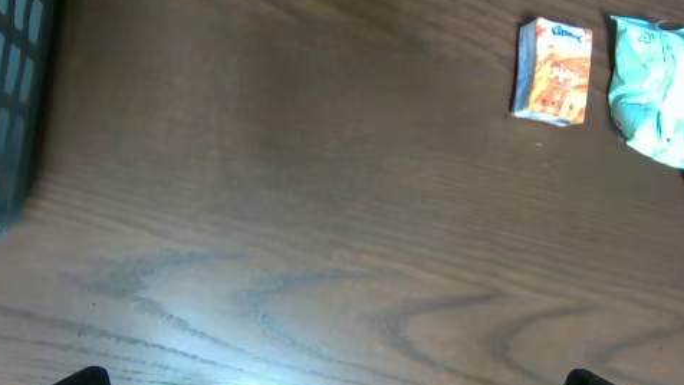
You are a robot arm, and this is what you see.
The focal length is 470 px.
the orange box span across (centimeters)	5
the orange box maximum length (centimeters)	7
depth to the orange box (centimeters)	35
